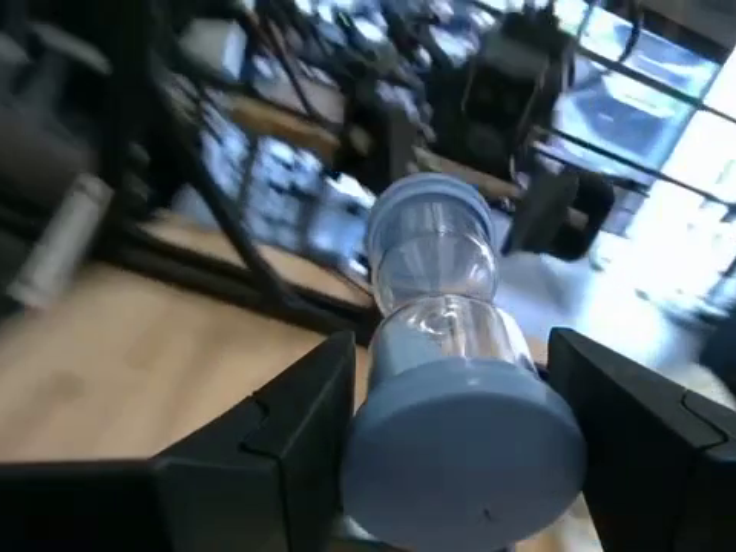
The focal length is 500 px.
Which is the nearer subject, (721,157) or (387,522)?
(387,522)

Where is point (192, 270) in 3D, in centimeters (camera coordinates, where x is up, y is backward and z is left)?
(0.7, -66.4, 22.3)

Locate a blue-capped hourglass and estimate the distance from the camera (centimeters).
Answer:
(440, 345), 8.8 centimeters

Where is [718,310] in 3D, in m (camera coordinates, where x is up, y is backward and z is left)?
(-0.265, -3.571, -2.684)

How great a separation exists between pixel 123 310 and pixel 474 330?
0.573m

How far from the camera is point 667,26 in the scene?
387.3 cm

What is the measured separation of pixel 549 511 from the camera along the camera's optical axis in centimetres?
8.2

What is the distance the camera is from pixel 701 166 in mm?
4118

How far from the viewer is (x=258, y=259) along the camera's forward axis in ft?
2.094

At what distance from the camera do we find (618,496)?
2.95 inches

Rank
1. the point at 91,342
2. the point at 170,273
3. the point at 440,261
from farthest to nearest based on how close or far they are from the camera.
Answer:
the point at 170,273 > the point at 91,342 > the point at 440,261

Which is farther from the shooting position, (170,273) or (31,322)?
(170,273)

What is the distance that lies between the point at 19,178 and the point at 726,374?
3.536 meters

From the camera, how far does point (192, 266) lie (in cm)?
67.3

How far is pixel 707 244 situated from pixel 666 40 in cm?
179.1

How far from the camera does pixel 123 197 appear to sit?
616 mm

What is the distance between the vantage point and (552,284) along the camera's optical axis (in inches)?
135.52

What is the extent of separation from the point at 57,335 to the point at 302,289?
0.937ft
